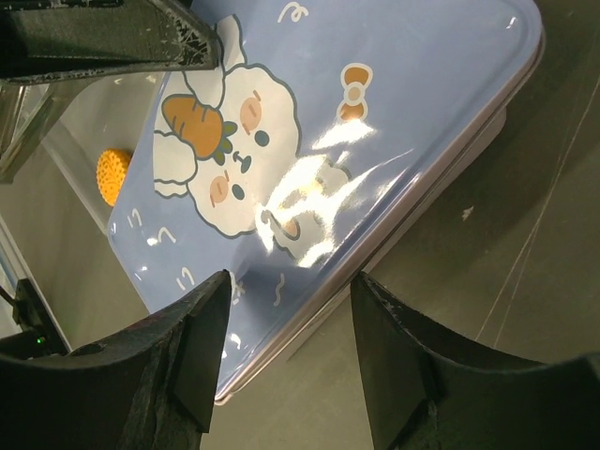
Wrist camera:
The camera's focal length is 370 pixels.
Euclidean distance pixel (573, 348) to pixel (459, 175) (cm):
7.7
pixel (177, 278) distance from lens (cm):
17.0
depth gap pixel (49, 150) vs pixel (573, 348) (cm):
21.3
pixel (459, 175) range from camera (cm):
15.1
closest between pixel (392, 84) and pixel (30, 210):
pixel (392, 84)
